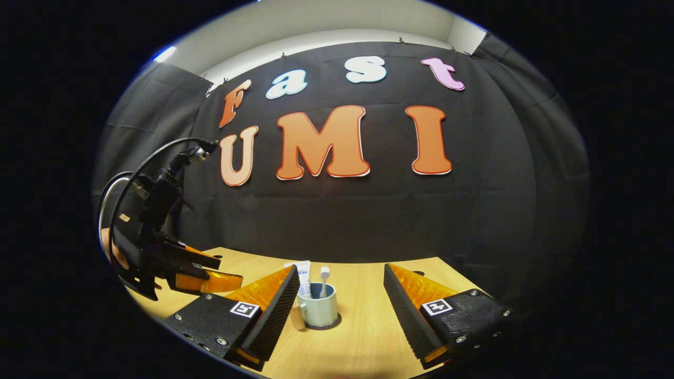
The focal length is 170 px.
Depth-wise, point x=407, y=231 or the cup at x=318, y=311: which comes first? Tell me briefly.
The cup at x=318, y=311, I think.
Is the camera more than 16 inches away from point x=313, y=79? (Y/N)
Y
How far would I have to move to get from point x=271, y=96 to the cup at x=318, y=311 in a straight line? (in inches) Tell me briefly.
I'd say 37.6 inches.
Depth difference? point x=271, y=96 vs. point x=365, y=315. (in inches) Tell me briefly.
About 15.6 inches.
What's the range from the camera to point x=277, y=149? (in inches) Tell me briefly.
I'd estimate 25.7 inches.
